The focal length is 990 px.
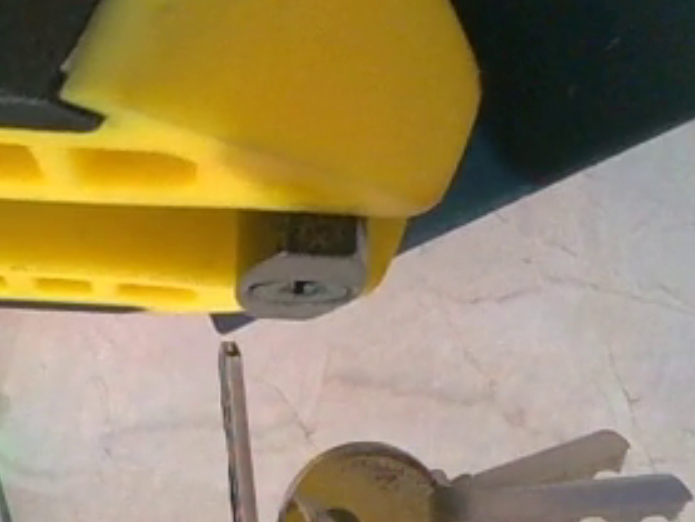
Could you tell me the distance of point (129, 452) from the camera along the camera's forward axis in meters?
0.375

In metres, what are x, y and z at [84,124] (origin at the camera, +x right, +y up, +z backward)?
(-0.018, 0.010, -0.067)

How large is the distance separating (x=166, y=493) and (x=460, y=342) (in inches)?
5.39

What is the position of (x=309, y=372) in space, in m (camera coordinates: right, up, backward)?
(-0.012, -0.035, -0.312)

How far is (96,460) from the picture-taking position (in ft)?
1.281

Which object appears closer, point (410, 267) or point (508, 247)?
point (508, 247)

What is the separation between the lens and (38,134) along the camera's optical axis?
0.070 metres

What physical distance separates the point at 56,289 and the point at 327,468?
4.5cm

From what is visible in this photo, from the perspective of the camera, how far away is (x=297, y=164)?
78mm

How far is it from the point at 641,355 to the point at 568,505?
0.437 ft

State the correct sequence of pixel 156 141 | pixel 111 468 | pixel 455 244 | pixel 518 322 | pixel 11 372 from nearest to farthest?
1. pixel 156 141
2. pixel 518 322
3. pixel 455 244
4. pixel 111 468
5. pixel 11 372

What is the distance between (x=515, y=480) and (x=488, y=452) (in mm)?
149

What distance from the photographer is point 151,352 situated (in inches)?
15.11

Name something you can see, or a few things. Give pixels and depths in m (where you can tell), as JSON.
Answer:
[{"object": "padlock", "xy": [304, 267], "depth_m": 0.099}, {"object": "key", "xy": [237, 442]}]

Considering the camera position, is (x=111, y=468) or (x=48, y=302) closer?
(x=48, y=302)

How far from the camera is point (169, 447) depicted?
35.5 centimetres

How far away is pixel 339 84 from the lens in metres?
0.080

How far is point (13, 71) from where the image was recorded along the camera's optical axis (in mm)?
63
